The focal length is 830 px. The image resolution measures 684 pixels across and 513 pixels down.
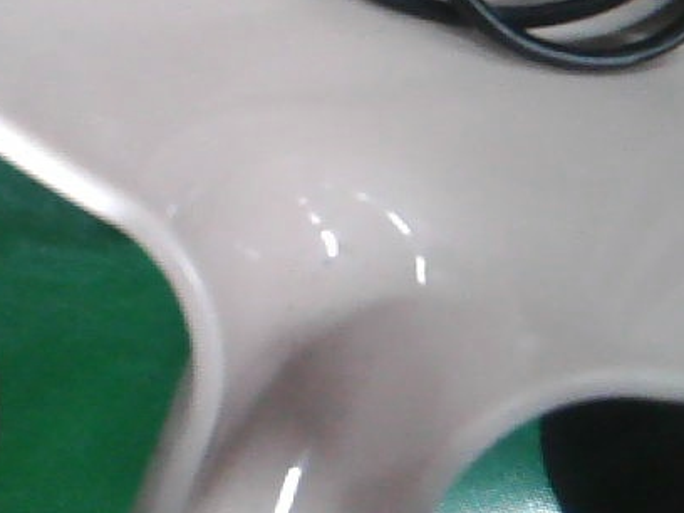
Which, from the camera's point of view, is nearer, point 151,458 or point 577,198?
point 577,198

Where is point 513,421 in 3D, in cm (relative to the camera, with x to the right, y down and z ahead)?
(1.9, 1.8, 9.7)

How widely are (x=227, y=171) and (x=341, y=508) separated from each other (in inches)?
1.92

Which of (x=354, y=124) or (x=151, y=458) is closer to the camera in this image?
(x=354, y=124)

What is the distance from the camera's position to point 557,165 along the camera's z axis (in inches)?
5.31

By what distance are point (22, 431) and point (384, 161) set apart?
0.117 m

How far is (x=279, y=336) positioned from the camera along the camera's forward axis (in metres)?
0.127

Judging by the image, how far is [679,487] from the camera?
0.084 m

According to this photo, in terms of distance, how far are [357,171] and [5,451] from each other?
12.2 cm

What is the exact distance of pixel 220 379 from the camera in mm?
118

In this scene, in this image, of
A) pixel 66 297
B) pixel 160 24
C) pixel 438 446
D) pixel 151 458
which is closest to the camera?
pixel 438 446

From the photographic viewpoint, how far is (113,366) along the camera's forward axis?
0.185 metres

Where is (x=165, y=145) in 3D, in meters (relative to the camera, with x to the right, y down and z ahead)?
(-0.024, -0.015, 0.112)

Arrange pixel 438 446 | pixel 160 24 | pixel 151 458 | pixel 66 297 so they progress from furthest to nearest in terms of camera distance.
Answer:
pixel 151 458, pixel 66 297, pixel 160 24, pixel 438 446

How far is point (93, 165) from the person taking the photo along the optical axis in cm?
9.9

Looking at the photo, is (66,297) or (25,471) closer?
(66,297)

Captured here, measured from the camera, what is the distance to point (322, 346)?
0.420 feet

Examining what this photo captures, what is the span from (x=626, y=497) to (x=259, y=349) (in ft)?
0.176

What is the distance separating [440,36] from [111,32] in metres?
0.055

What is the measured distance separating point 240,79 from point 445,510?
4.72 inches

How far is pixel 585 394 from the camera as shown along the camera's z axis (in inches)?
3.94

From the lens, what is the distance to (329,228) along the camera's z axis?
122 millimetres

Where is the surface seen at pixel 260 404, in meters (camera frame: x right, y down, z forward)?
(-0.012, 0.021, 0.122)
